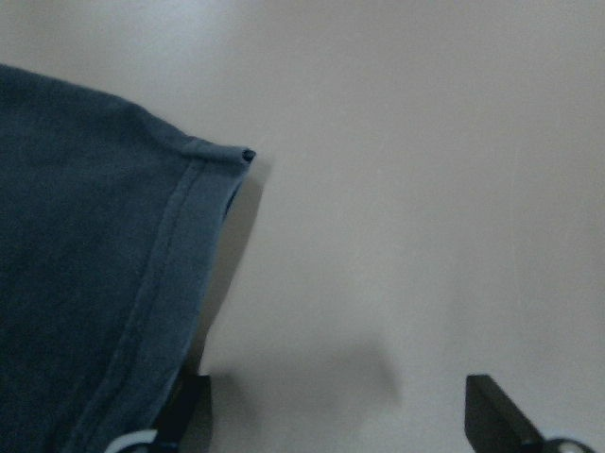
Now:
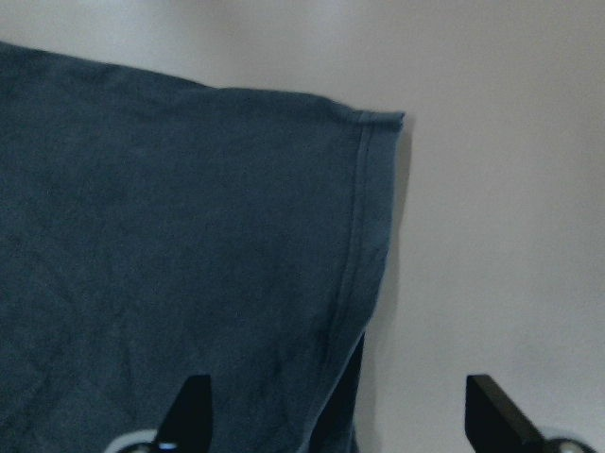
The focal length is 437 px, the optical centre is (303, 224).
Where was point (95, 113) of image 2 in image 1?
out of view
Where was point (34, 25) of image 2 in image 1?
out of view
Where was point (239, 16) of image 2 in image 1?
out of view
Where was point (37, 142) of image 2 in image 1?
out of view
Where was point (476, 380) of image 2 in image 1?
on the gripper
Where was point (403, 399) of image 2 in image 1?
out of view
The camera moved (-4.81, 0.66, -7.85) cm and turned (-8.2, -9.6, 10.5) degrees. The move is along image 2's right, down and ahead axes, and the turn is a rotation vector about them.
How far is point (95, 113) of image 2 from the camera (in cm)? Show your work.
In image 1: out of view, so can't triangulate
Estimated depth ~ 25.9 cm
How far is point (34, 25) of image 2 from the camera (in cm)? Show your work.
In image 1: out of view, so can't triangulate
Estimated depth ~ 28.8 cm
